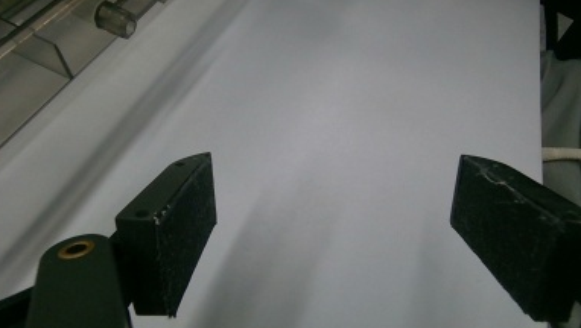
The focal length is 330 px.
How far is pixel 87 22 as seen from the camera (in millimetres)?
122

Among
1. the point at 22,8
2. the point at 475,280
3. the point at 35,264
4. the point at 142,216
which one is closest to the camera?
the point at 142,216

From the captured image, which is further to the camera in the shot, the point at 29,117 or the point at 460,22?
the point at 460,22

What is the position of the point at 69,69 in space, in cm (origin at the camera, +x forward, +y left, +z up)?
(12.5, 8.2, 3.5)

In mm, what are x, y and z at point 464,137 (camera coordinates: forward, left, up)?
(185, -99, 15)

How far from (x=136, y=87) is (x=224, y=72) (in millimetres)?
45

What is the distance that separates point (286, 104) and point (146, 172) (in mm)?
77

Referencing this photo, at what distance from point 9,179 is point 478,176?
0.172 meters

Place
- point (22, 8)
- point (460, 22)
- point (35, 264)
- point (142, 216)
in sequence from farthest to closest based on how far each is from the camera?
point (460, 22) → point (22, 8) → point (35, 264) → point (142, 216)

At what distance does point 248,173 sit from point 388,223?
0.069 m

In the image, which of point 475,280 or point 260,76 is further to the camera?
point 260,76

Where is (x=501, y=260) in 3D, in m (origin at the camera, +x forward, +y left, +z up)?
(0.079, -0.052, -0.024)

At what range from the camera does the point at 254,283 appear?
13.1cm

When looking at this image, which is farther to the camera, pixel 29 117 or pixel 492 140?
pixel 492 140

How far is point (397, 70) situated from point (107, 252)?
0.187m

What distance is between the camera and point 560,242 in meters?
0.063

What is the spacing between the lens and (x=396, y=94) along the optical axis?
0.192m

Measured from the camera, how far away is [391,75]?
199 millimetres

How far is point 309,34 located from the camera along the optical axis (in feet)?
0.671

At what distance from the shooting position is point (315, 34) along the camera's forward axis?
0.205m

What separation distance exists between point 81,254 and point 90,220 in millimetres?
82

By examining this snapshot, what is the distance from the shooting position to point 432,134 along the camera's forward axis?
0.182 m

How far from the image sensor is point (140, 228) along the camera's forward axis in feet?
0.212
